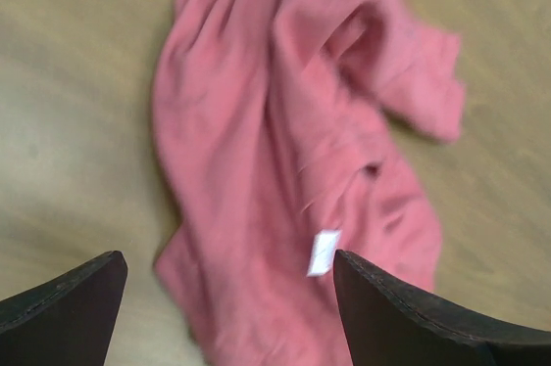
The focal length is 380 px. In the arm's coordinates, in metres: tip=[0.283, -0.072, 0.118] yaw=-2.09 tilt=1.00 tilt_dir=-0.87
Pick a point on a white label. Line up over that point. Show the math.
White label: at (324, 251)
Going straight down, the gripper lands at: (153, 246)
Error right in the picture ≈ 0.083 m
Error up in the picture ≈ -0.003 m
Picture right, in the arm's axes = (cos(yaw), sin(yaw)) = (cos(-2.09), sin(-2.09)) = (-0.496, -0.868)
Picture up, in the arm's axes = (-sin(yaw), cos(yaw)) = (0.868, -0.496)
Move = error right · picture right + error up · picture up = 0.083 · (-0.496, -0.868) + (-0.003) · (0.868, -0.496) = (-0.044, -0.071) m
Target = tip + move = (0.283, -0.072) + (-0.044, -0.071) = (0.239, -0.143) m
Length of the move = √((-0.044)² + (-0.071)²) = 0.084 m
Lined up before moving (within 0.02 m)? 0.084 ≥ 0.02, so no
